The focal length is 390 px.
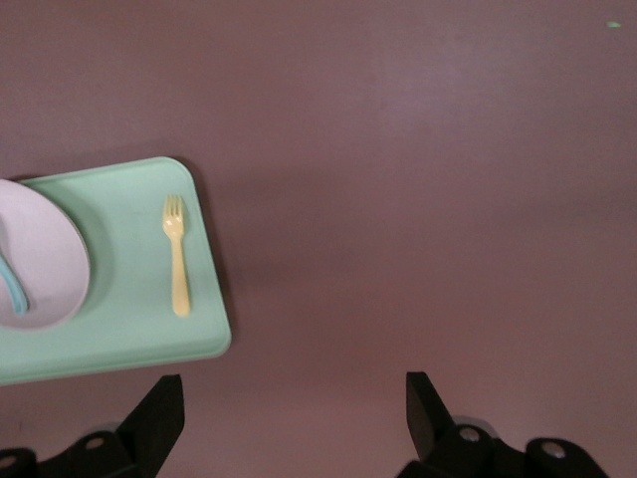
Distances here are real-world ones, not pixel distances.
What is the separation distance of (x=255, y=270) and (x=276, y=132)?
0.560 feet

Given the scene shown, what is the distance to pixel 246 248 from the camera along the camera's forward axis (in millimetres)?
480

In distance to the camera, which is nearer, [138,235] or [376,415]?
[138,235]

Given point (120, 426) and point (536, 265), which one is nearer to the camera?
point (120, 426)

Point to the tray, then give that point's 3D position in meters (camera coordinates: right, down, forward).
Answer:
[150,344], at (-0.232, 0.141, 0.522)

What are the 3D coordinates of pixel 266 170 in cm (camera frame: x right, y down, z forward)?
(-6.4, -8.2, 45.2)

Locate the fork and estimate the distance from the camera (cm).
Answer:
(177, 267), 48.5 cm

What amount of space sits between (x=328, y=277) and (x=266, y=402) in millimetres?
212

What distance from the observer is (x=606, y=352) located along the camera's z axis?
501 millimetres

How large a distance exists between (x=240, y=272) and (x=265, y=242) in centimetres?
5.2

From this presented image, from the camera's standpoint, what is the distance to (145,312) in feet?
1.67

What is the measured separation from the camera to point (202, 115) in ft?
1.43

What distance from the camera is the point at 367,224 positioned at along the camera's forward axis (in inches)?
18.33

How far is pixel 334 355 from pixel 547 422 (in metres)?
0.32

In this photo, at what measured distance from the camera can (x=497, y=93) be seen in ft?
1.37

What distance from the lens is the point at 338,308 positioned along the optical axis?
49.8cm

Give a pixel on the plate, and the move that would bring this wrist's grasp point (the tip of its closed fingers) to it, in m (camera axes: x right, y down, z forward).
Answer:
(45, 270), offset (-0.341, -0.022, 0.323)

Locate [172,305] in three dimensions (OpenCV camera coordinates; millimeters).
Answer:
(-194, 85, 503)

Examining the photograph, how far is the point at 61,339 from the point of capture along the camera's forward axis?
20.71 inches

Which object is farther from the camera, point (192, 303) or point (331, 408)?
point (331, 408)
